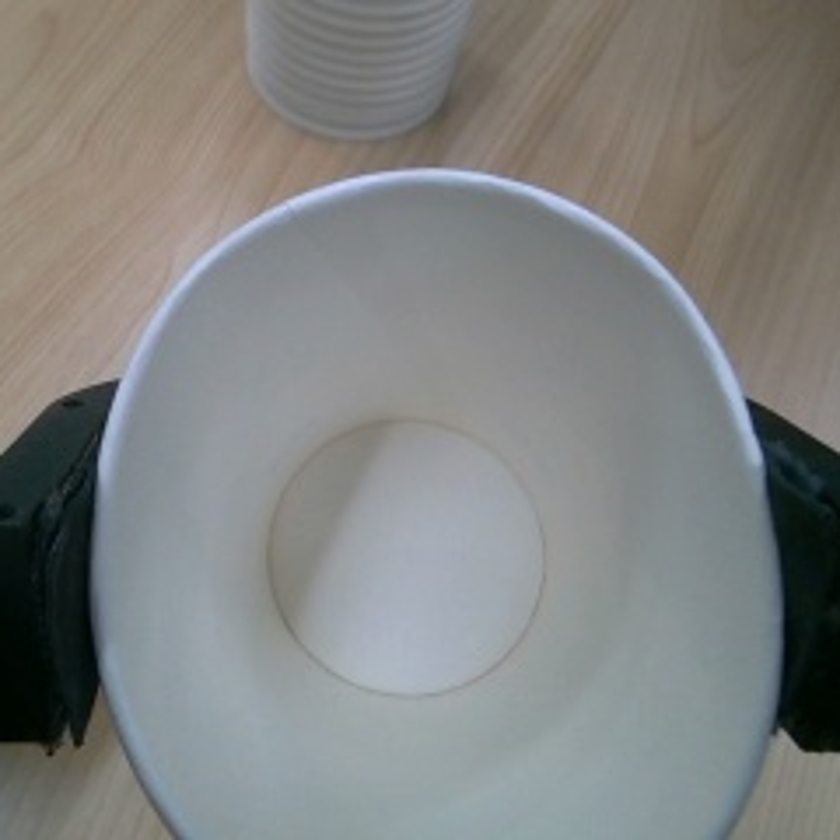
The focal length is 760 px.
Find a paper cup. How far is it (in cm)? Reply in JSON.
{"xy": [435, 526], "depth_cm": 13.5}
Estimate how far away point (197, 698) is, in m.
0.084
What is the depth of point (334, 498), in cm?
13.9
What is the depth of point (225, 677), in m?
0.093
